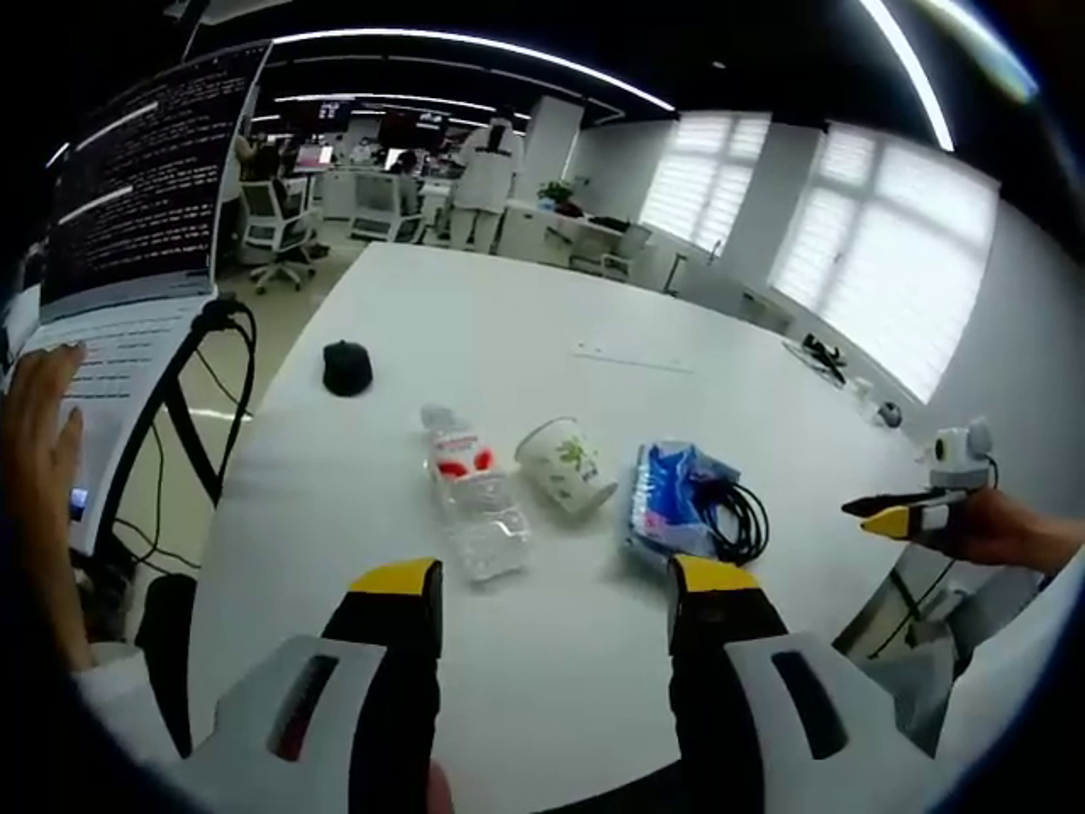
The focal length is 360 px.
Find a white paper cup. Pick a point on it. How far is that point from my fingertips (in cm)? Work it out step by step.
Where the fingertips would meet: pixel (547, 543), depth ≈ 12.4 cm
White paper cup: pixel (555, 453), depth ≈ 31.6 cm
Ahead = object depth - fingertip depth = 31.6 - 12.4 = 19.2 cm
Right of the fingertips ≈ 0.3 cm
Down from the fingertips ≈ -0.7 cm
Total distance = √(ahead² + right² + down²) = √(19.2² + 0.3² + (-0.7)²) = 19.2 cm
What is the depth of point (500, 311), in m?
0.691
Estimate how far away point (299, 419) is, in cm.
31.5
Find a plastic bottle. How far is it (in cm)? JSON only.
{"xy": [484, 518], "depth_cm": 29.6}
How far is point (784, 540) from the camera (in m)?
0.374
